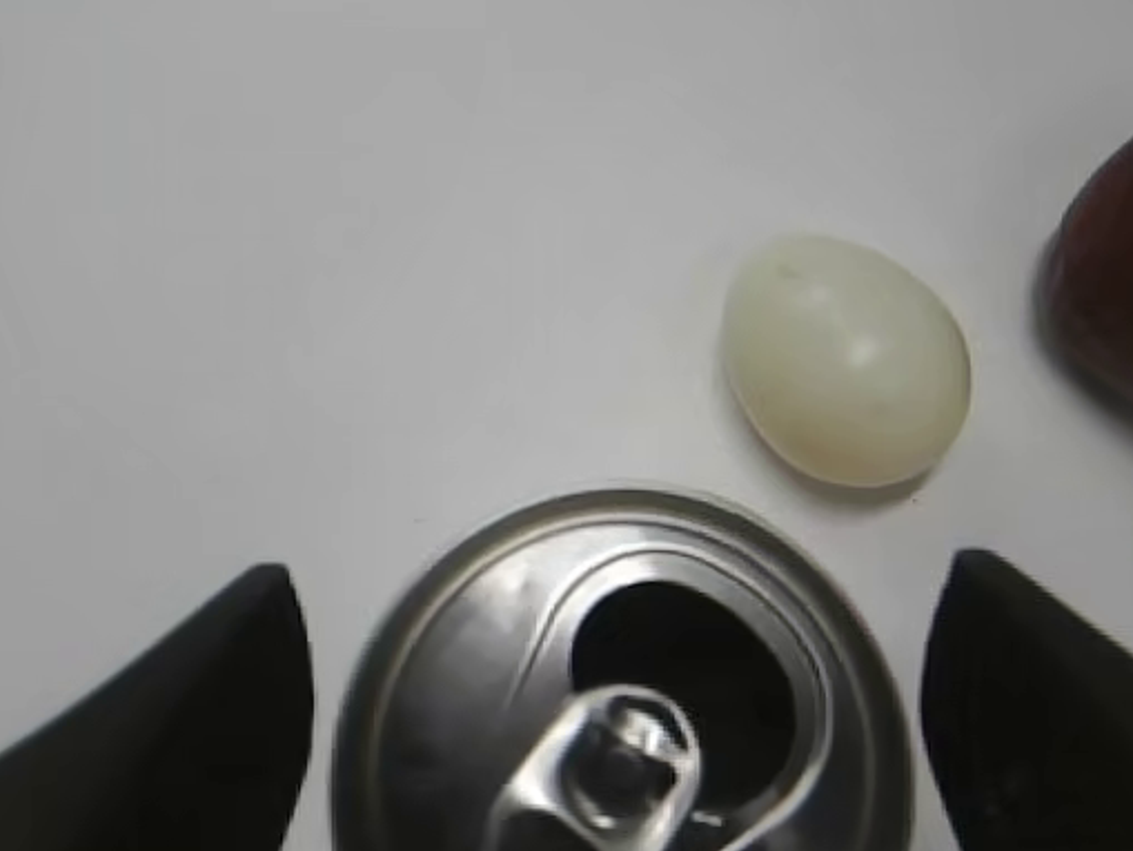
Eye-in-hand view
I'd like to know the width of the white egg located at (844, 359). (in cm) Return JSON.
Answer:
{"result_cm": 5.0}
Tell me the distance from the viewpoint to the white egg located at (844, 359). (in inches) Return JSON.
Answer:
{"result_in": 7.4}
